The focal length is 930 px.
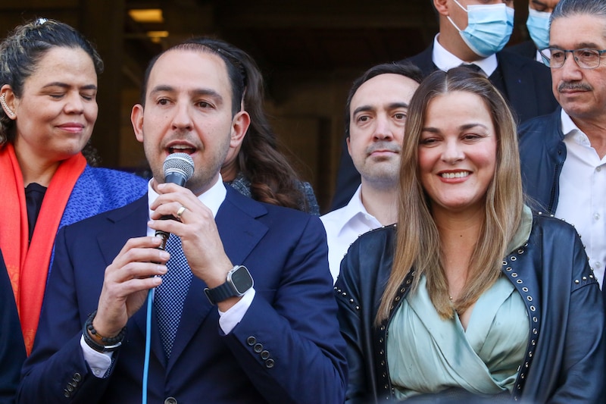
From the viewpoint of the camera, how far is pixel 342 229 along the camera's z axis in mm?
3781

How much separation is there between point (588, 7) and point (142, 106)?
1745 millimetres

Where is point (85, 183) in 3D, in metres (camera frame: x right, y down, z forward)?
(-0.84, -0.07, 3.59)

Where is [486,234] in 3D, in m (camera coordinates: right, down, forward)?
(0.59, 0.10, 2.96)

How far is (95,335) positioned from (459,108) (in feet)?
4.55

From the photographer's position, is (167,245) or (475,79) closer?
(167,245)

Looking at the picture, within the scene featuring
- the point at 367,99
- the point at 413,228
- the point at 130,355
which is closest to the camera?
the point at 130,355

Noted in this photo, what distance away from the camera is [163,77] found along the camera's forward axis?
2.82 m

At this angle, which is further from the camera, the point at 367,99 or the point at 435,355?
the point at 367,99

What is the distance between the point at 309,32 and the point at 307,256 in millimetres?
7203

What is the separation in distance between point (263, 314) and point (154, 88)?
0.82 meters

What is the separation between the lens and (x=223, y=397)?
2.52 meters

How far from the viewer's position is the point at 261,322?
240 cm

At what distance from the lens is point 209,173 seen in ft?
8.99

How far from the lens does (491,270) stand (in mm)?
2879

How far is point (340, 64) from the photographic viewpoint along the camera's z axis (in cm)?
1087

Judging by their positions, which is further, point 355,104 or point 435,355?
point 355,104

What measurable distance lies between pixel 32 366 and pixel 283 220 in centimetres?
83

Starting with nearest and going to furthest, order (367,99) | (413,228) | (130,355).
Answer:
1. (130,355)
2. (413,228)
3. (367,99)

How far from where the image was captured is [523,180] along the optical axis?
3.54 meters

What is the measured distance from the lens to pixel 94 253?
2715 millimetres

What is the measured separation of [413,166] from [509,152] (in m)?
0.31

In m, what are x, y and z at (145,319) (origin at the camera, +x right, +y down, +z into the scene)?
(-0.44, 0.33, 2.58)
